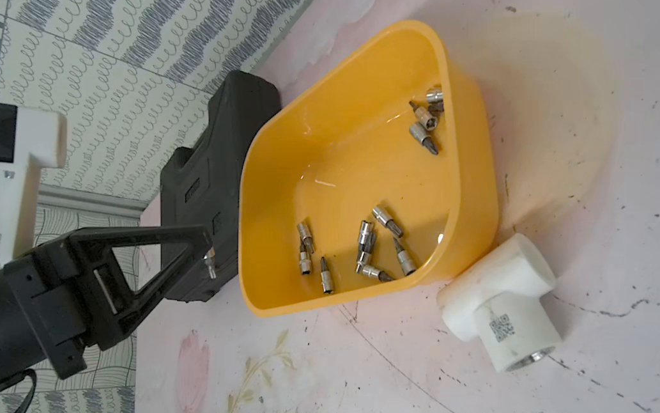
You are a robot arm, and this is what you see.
With pixel x=422, y=31 as zero, what's the depth of pixel x=266, y=44? Roughly is fine.
roughly 34 cm
Which is at a greater distance from the camera, pixel x=271, y=220 or pixel x=305, y=52?
pixel x=305, y=52
What's the range from the camera to pixel x=629, y=15? Roughly is fine.
roughly 23 cm
Say whether pixel x=407, y=231 is located less than 16 cm from the camera that shot this.
no
Judging from the image, how far is pixel x=131, y=211 from pixel x=422, y=31? Roughly is fine.
roughly 82 cm
what depth is pixel x=131, y=211 at
Roughly is fine.
roughly 93 cm
